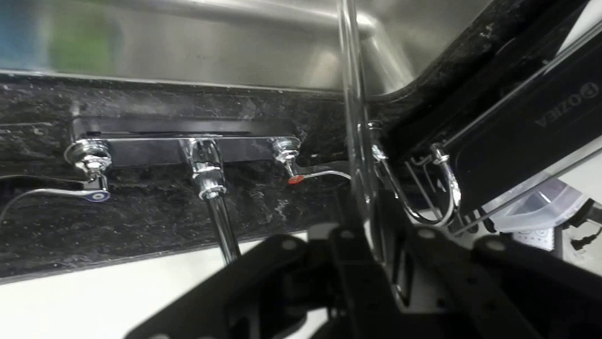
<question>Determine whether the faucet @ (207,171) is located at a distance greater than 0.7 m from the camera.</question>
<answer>no</answer>
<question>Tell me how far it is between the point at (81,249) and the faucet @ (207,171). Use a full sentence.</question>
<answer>Taking depth into account, the point at (81,249) and the faucet @ (207,171) are 0.140 m apart.</answer>
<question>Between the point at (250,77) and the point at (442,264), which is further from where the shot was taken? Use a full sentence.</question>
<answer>Depth comparison of the point at (442,264) and the point at (250,77): the farther is the point at (250,77).</answer>
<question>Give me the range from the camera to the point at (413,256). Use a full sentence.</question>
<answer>From the lens, the point at (413,256) is about 0.124 m away.</answer>
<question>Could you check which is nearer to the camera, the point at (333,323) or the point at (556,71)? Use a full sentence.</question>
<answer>Checking the point at (333,323) against the point at (556,71), the one with less depth is the point at (333,323).</answer>
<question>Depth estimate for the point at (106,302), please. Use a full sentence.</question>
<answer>Along the camera's viewing axis, the point at (106,302) is 0.417 m out.</answer>
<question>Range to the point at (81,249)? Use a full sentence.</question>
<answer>The point at (81,249) has a depth from the camera of 0.389 m.</answer>
